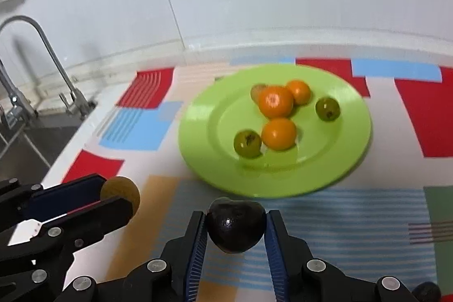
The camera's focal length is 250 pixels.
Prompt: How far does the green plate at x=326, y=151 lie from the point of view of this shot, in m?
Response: approx. 0.239 m

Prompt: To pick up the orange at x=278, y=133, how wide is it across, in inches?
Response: approx. 1.4 in

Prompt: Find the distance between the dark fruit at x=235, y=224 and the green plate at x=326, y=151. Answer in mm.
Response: approx. 162 mm

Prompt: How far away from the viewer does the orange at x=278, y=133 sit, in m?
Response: approx. 0.244 m

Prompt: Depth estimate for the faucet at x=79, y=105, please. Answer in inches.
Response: approx. 16.8 in

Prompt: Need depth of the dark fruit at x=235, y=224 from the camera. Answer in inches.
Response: approx. 4.3 in

